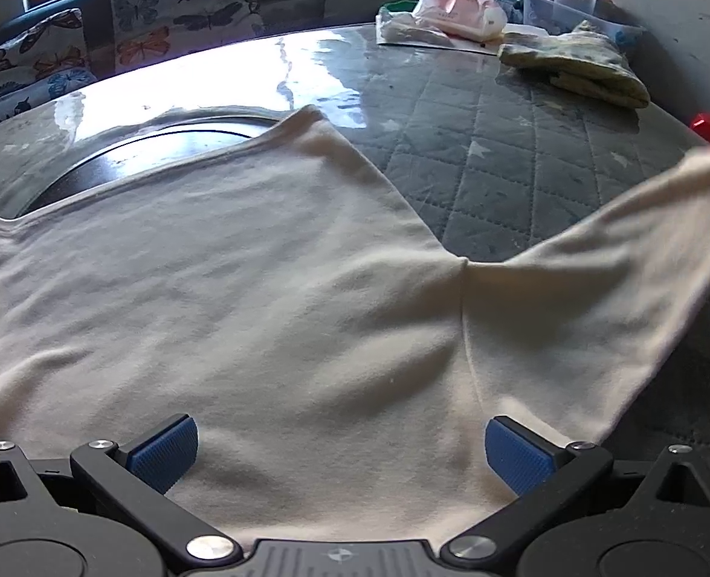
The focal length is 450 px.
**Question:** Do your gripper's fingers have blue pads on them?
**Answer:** Yes, both of your gripper's fingers have blue pads.

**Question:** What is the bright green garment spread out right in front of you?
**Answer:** The garment spread out in front of you is beige rather than bright green, and it looks like a shirt with a sleeve.

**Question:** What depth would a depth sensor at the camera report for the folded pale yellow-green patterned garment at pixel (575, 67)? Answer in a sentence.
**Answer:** The distance from the camera to the folded pale yellow-green patterned garment at pixel (575, 67) is 41.7 cm.

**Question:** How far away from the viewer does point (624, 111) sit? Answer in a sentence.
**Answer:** Point (624, 111) lies at roughly 41.6 cm from the camera.

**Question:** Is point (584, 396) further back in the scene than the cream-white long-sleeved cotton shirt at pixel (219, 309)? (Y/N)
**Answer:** N

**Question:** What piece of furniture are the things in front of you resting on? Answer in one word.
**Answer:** Table

